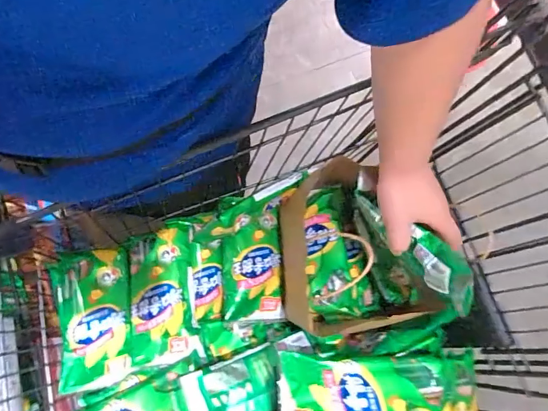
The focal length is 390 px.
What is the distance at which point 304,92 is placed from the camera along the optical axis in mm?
1149

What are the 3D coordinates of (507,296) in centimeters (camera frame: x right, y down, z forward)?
(29.5, 11.4, 54.0)

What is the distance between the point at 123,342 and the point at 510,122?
0.602m

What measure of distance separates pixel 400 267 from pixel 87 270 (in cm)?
47.0

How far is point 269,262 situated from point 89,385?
32.0 centimetres

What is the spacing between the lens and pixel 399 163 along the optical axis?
44.1 cm

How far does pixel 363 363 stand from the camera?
477 millimetres

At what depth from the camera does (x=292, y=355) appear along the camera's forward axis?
1.592ft

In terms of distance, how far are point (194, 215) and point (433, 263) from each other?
35.7 cm

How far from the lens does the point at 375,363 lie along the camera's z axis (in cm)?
48.0

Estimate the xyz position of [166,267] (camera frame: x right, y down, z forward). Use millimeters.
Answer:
(-165, 93, 589)

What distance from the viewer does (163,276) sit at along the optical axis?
0.585 m

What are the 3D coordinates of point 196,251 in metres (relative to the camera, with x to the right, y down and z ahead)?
(-0.129, 0.073, 0.633)

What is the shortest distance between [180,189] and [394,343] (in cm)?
34.3

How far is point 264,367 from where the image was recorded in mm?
556

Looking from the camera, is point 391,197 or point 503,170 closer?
point 391,197

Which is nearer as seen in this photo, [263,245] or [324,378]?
[324,378]

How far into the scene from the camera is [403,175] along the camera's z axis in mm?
442

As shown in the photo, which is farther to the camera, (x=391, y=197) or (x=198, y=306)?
(x=198, y=306)

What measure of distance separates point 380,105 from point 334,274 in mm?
271

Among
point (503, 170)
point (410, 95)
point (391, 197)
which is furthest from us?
point (503, 170)

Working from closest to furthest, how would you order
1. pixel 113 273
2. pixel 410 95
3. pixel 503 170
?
pixel 410 95 < pixel 503 170 < pixel 113 273

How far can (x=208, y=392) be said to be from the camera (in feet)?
1.741
